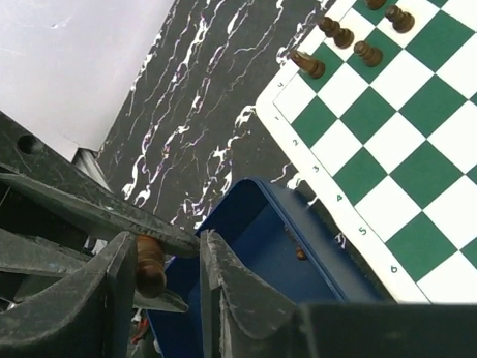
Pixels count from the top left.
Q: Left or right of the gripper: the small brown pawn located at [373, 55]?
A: right
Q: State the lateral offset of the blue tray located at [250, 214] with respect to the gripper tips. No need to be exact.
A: 0.07 m right
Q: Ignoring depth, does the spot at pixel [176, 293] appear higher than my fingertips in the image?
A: no
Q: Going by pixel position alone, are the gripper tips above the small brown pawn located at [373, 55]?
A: no
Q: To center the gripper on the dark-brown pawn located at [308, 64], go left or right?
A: right
